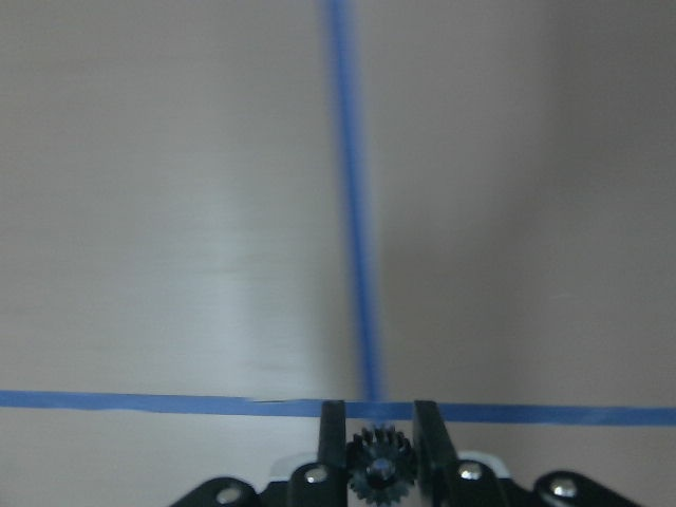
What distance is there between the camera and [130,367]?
0.833ft

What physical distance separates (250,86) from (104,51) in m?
0.071

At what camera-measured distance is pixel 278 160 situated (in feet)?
0.744

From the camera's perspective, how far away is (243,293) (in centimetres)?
24.0

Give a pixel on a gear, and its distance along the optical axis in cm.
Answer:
(379, 468), 12.3 cm

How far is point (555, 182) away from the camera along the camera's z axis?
21.7 centimetres

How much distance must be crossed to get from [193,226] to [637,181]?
0.202 metres

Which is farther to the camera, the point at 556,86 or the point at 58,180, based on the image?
the point at 58,180

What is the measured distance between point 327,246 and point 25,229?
0.153m

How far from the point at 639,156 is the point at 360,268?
5.16 inches

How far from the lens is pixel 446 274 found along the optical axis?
22.9 centimetres

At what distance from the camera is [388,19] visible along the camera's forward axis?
8.32 inches

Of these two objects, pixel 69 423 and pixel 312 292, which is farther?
pixel 69 423

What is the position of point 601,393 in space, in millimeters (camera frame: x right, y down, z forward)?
(123, 65, 232)

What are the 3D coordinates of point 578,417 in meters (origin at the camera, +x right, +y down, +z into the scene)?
(0.114, 0.078, 0.235)

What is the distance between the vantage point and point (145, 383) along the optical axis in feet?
0.836

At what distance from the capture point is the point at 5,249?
24.9 centimetres
